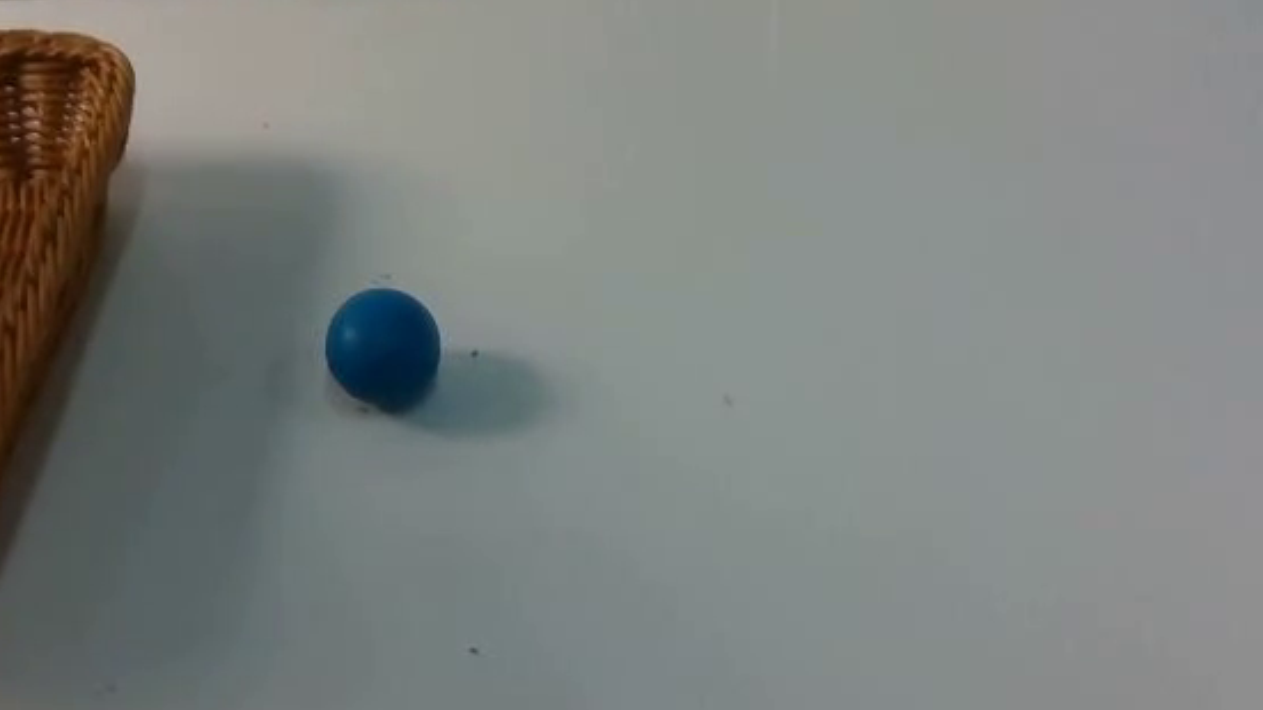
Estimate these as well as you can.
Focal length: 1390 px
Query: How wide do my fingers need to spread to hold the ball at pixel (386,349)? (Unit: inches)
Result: around 1.7 in
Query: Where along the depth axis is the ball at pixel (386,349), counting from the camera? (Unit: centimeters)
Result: around 50.0 cm
